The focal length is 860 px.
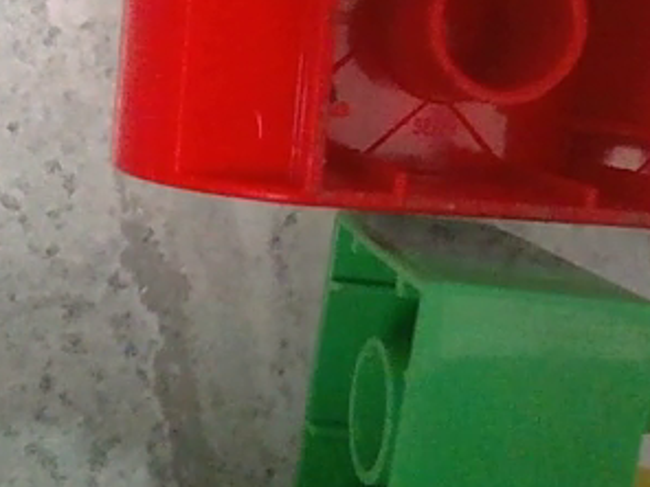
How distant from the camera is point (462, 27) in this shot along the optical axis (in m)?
0.079

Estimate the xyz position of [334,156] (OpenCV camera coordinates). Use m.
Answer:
(0.001, -0.008, 0.075)

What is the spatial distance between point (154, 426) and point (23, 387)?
0.049 ft

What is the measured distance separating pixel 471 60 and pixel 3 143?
4.7cm

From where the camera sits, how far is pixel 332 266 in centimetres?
9.2

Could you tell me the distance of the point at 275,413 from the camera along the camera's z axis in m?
0.096

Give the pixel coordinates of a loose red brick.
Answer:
[455,5]

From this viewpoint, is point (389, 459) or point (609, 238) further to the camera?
point (609, 238)

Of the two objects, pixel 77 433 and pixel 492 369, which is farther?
pixel 77 433

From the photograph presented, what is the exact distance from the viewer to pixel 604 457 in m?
0.068

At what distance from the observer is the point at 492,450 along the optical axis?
6.6cm

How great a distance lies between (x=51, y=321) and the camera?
8.9 centimetres

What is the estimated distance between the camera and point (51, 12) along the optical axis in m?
0.083

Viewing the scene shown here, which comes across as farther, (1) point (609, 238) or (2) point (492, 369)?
(1) point (609, 238)

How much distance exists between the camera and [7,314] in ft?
0.289

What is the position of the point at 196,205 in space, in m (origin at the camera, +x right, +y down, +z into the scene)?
(-0.014, -0.004, 0.090)

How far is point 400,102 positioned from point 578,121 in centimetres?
1.7

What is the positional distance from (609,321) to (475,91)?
0.067ft
